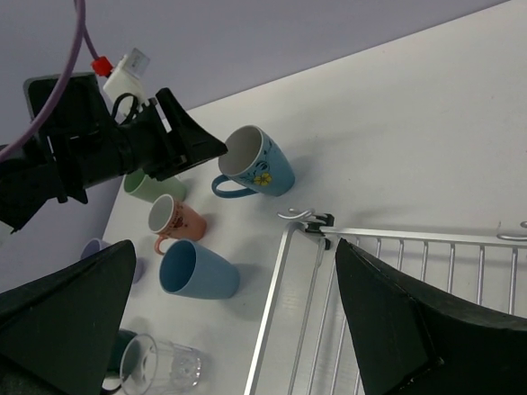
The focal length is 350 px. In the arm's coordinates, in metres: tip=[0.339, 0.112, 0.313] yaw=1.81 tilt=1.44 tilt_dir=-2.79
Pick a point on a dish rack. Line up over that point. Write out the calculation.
Dish rack: at (476, 267)
Going straight down, the gripper lands at: (435, 342)
Error right in the image: about 0.054 m
Error up in the image: about 0.066 m
Image right, in the arm's axes = (cos(yaw), sin(yaw)) = (cos(1.81), sin(1.81)) = (-0.237, 0.972)
Image up, in the arm's axes = (-sin(yaw), cos(yaw)) = (-0.972, -0.237)
Move = error right * image right + error up * image up = 0.054 * (-0.237, 0.972) + 0.066 * (-0.972, -0.237) = (-0.077, 0.037) m
Target = tip + move = (0.339, 0.112) + (-0.077, 0.037) = (0.262, 0.149) m
Distance to move = sqrt((-0.077)^2 + 0.037^2) = 0.085 m
Lined up before the move (within 0.02 m)? 0.085 >= 0.02, so no
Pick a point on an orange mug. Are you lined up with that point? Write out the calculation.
Orange mug: at (172, 219)
Going straight down, the gripper lands at: (435, 342)
Error right in the image: about -0.328 m
Error up in the image: about 0.208 m
Image right, in the arm's axes = (cos(yaw), sin(yaw)) = (cos(1.81), sin(1.81)) = (-0.237, 0.972)
Image up, in the arm's axes = (-sin(yaw), cos(yaw)) = (-0.972, -0.237)
Move = error right * image right + error up * image up = -0.328 * (-0.237, 0.972) + 0.208 * (-0.972, -0.237) = (-0.124, -0.368) m
Target = tip + move = (0.339, 0.112) + (-0.124, -0.368) = (0.215, -0.256) m
Distance to move = sqrt((-0.124)^2 + (-0.368)^2) = 0.388 m
Lined up (within 0.02 m)? 0.388 >= 0.02, so no
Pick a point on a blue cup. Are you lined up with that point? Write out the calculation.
Blue cup: at (254, 162)
Going straight down, the gripper lands at: (435, 342)
Error right in the image: about -0.143 m
Error up in the image: about 0.226 m
Image right, in the arm's axes = (cos(yaw), sin(yaw)) = (cos(1.81), sin(1.81)) = (-0.237, 0.972)
Image up, in the arm's axes = (-sin(yaw), cos(yaw)) = (-0.972, -0.237)
Move = error right * image right + error up * image up = -0.143 * (-0.237, 0.972) + 0.226 * (-0.972, -0.237) = (-0.186, -0.193) m
Target = tip + move = (0.339, 0.112) + (-0.186, -0.193) = (0.153, -0.081) m
Distance to move = sqrt((-0.186)^2 + (-0.193)^2) = 0.268 m
Lined up (within 0.02 m)? 0.268 >= 0.02, so no
